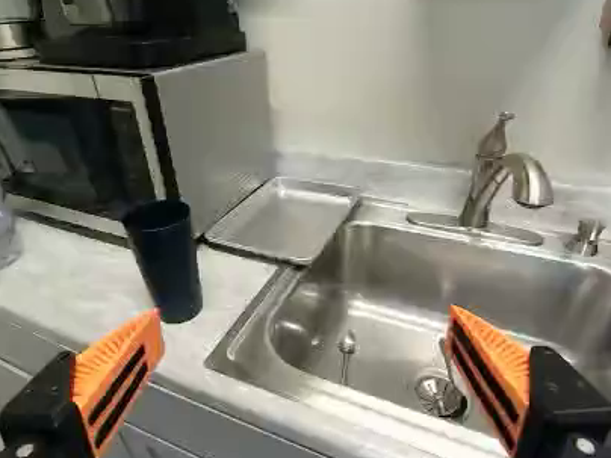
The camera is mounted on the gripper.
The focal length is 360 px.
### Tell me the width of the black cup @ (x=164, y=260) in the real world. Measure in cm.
About 7.6 cm.

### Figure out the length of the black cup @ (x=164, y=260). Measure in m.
About 0.185 m.

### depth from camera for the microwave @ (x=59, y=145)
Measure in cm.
About 62.8 cm.

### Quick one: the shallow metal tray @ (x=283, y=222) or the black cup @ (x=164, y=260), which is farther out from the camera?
The shallow metal tray.

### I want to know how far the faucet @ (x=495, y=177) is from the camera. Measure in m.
About 0.622 m.

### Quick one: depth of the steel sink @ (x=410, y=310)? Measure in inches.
About 31.7 in.

